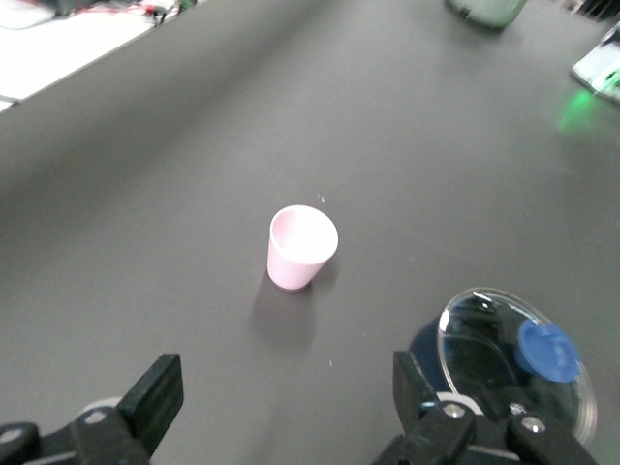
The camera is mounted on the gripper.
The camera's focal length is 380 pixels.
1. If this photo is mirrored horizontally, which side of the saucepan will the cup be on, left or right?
Right
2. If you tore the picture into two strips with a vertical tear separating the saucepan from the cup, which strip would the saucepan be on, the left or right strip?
Right
